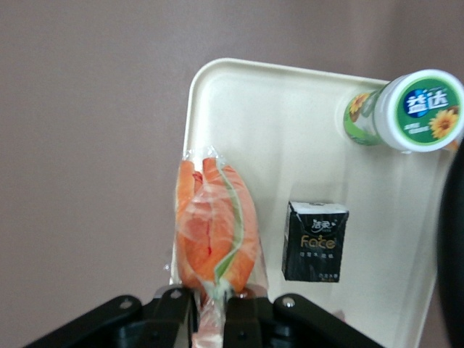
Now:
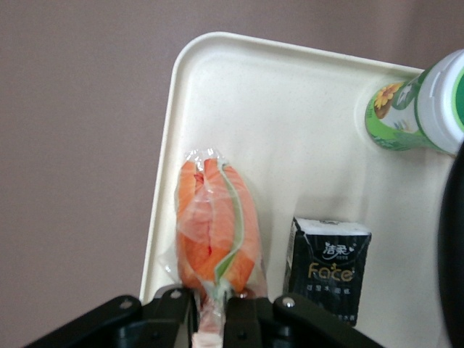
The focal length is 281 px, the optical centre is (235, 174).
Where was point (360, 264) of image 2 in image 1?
[340, 235]
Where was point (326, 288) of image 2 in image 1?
[315, 254]
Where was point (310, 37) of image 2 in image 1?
[298, 57]
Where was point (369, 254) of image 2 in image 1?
[348, 227]
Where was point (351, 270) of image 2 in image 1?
[334, 239]
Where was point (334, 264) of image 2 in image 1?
[320, 235]
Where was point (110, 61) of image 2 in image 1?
[138, 83]
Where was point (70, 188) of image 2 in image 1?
[111, 185]
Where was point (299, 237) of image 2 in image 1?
[293, 216]
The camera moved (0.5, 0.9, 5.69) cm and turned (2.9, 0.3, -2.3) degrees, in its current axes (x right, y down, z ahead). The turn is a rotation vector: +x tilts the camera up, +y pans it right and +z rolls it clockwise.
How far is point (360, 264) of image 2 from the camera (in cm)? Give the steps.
Same point in image 1: (340, 235)
Lens distortion: small
Without the rotation = (340, 235) rotated by (-2.9, -0.3, 2.3) degrees = (337, 254)
Shift in x = 337 - 360 = -23 px
Pixels from centre = 337 - 235 = 102 px
Depth = (focal length * move right - pixels from centre * move ahead) / shift = (281 * 0.5 - 102 * 5.69) / (-23) = (140.5 - 580.38) / (-23) = -439.88 / (-23) = 19.1 cm
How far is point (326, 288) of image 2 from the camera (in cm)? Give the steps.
Same point in image 1: (315, 254)
Lens distortion: small
Without the rotation = (315, 254) rotated by (-2.9, -0.3, 2.3) degrees = (311, 273)
Shift in x = 311 - 326 = -15 px
Pixels from centre = 311 - 235 = 76 px
Depth = (focal length * move right - pixels from centre * move ahead) / shift = (281 * 0.5 - 76 * 5.69) / (-15) = (140.5 - 432.44) / (-15) = -291.94 / (-15) = 19.5 cm
